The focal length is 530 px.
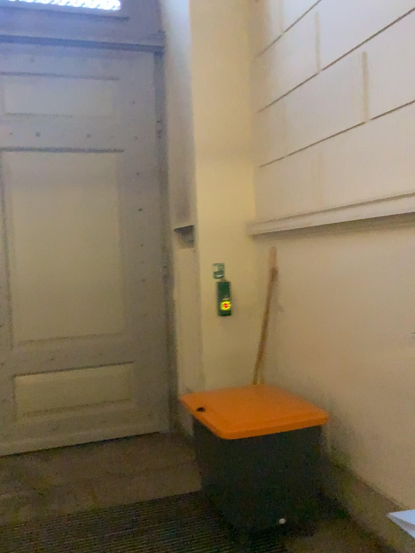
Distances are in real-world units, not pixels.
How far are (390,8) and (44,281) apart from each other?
3173mm

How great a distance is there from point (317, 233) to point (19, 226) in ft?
8.06

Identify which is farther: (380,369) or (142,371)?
(142,371)

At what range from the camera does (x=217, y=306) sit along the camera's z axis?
4.09m

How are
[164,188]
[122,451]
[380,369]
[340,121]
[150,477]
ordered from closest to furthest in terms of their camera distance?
[380,369] → [340,121] → [150,477] → [122,451] → [164,188]

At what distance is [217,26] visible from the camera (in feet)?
13.1

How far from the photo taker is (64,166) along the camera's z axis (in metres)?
4.45

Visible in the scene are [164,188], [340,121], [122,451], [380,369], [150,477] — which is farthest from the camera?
[164,188]

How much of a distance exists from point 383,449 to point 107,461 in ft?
7.26

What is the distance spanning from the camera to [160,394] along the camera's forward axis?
4.71m

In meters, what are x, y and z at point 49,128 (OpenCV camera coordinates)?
(-1.30, -1.22, 4.41)

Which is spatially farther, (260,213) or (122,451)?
(122,451)

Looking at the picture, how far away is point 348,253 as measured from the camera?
2.94 metres

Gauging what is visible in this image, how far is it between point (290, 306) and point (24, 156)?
2.47 metres

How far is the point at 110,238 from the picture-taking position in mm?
4596

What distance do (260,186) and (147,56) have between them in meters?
1.66

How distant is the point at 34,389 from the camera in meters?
4.37

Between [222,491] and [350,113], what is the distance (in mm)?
2112

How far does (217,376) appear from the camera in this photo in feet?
13.6

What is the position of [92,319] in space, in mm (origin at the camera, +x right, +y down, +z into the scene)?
(-987, 365, 4552)

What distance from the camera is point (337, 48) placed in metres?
2.85

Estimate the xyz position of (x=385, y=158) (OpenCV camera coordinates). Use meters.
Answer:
(0.85, -0.56, 2.57)

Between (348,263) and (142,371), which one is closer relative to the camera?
(348,263)
